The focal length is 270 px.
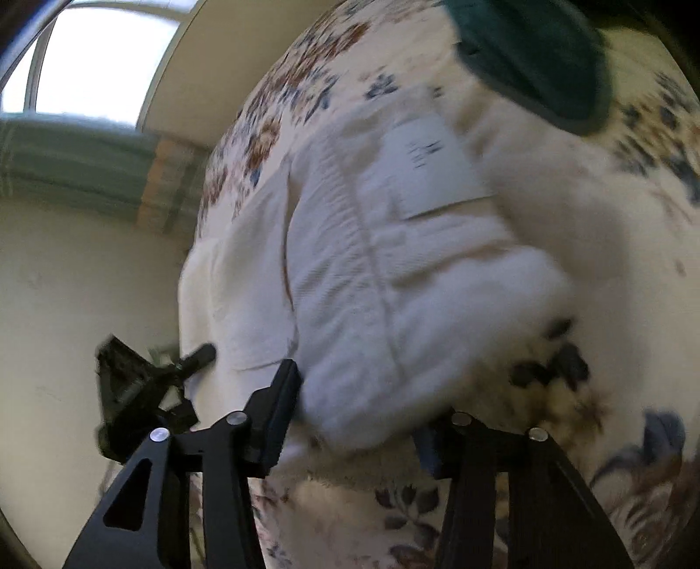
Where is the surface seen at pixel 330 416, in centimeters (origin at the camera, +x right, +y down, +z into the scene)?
(-0.6, 4.4, 9.1)

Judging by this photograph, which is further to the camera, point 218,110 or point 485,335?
point 218,110

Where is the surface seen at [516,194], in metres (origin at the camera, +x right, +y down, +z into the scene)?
(0.072, -0.043, 0.091)

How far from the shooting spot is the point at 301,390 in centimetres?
10.4

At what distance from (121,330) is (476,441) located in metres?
1.899

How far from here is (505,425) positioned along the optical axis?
8.4 centimetres

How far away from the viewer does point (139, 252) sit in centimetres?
149.3

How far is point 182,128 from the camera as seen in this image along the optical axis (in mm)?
1044

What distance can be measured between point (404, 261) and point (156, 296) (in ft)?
6.395

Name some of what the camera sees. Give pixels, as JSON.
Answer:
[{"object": "bright window", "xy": [100, 61]}]

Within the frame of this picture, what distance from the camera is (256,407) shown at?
3.27 inches

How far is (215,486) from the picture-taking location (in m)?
0.045

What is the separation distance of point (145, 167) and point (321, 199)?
167.9cm

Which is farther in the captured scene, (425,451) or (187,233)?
(187,233)

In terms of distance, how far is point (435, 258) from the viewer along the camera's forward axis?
3.14 inches

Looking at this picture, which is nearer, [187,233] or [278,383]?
[278,383]

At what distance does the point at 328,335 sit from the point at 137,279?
195.6 cm

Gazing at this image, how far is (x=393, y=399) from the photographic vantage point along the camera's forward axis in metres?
0.078
